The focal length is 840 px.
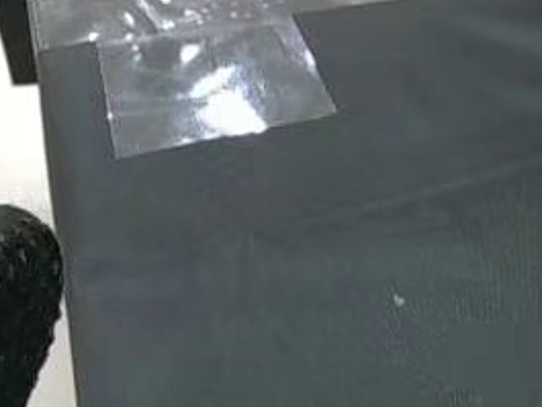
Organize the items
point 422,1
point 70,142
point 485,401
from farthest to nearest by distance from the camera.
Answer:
1. point 422,1
2. point 70,142
3. point 485,401

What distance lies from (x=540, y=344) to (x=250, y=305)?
5.9 centimetres

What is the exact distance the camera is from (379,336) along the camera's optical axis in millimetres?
169

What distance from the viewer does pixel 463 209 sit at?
193 mm

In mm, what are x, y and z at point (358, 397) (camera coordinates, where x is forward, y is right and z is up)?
(160, 17, -37)

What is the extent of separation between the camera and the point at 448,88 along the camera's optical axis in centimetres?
22.4

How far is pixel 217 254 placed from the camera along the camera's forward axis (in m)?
0.185

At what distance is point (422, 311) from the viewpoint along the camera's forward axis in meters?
0.173

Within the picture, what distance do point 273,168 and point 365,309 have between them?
0.047 meters

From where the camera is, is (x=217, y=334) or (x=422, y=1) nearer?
(x=217, y=334)

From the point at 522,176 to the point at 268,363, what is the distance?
0.263ft

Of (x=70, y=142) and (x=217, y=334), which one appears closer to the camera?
(x=217, y=334)

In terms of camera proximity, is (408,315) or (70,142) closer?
(408,315)

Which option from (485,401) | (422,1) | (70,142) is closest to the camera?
(485,401)

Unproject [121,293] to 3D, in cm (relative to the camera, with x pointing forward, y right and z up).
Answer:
(17.8, -3.2, -1.9)

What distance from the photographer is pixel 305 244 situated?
186 mm

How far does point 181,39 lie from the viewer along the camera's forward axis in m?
0.242

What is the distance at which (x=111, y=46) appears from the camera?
0.787 feet

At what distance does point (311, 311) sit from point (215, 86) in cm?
7.9

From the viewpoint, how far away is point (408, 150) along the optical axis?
20.8cm

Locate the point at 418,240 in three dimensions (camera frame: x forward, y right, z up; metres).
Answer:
(0.187, 0.033, -0.008)

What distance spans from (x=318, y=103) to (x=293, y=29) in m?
0.035

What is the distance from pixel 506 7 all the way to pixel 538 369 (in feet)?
0.423
